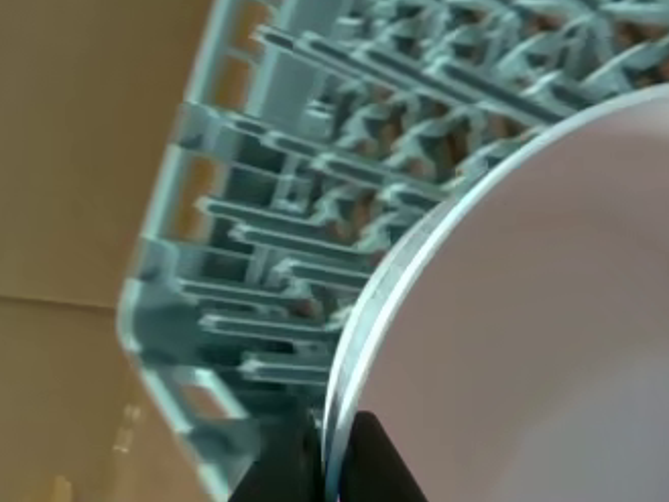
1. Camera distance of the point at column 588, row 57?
0.295 metres
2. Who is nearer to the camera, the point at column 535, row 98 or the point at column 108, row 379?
The point at column 535, row 98
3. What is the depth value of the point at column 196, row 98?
0.428 metres
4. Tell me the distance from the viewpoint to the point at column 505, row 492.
0.130 metres
